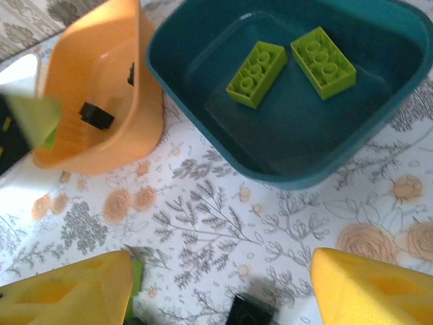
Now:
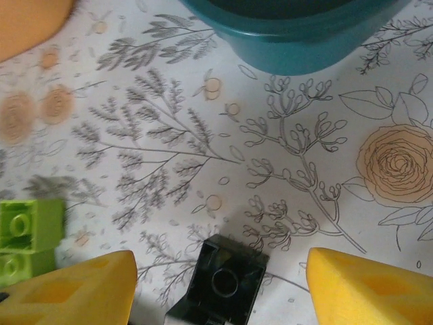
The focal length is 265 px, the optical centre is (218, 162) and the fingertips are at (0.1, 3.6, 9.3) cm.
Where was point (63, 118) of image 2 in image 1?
[148, 207]
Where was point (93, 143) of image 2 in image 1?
[166, 225]
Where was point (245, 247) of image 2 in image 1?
[264, 303]
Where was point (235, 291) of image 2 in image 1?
out of view
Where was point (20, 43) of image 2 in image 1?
[126, 158]
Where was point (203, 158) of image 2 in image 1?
[237, 239]
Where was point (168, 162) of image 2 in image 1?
[214, 241]
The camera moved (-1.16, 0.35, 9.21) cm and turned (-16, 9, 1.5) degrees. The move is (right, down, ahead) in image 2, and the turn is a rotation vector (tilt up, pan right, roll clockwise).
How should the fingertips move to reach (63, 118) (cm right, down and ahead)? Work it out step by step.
In image 1: (148, 207)
Lens distortion: small
Without the rotation = (148, 207) rotated by (16, -9, -1.5) degrees = (102, 135)
Shift in x = 102 - 63 = 39 px
Pixels from centre = 102 - 218 = -116 px
Depth = (focal length · move right - pixels from centre · move ahead) / shift = (265 · (-1.16) - (-116) · 9.21) / 39 = (-307.4 - (-1068.36)) / 39 = 760.96 / 39 = 19.5 cm
Right of the camera = (x - centre x) · depth / focal length = (63 - 218) · 19.5 / 265 = -11.4 cm
Down from the camera = (y - centre y) · depth / focal length = (118 - 162) · 19.5 / 265 = -3.2 cm
Offset = (right, down, depth) - fingertips = (-11.4, -3.2, 19.5) - (0.1, 3.6, 9.3) = (-11.5, -6.8, 10.2) cm
Between the fingers? no
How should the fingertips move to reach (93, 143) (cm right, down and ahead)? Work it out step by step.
In image 1: (166, 225)
Lens distortion: small
Without the rotation = (166, 225) rotated by (16, -9, -1.5) degrees = (124, 153)
Shift in x = 124 - 93 = 31 px
Pixels from centre = 124 - 218 = -94 px
Depth = (focal length · move right - pixels from centre · move ahead) / shift = (265 · (-1.16) - (-94) · 9.21) / 31 = (-307.4 - (-865.74)) / 31 = 558.34 / 31 = 18.0 cm
Right of the camera = (x - centre x) · depth / focal length = (93 - 218) · 18.0 / 265 = -8.5 cm
Down from the camera = (y - centre y) · depth / focal length = (143 - 162) · 18.0 / 265 = -1.3 cm
Offset = (right, down, depth) - fingertips = (-8.5, -1.3, 18.0) - (0.1, 3.6, 9.3) = (-8.6, -4.9, 8.7) cm
Between the fingers? no
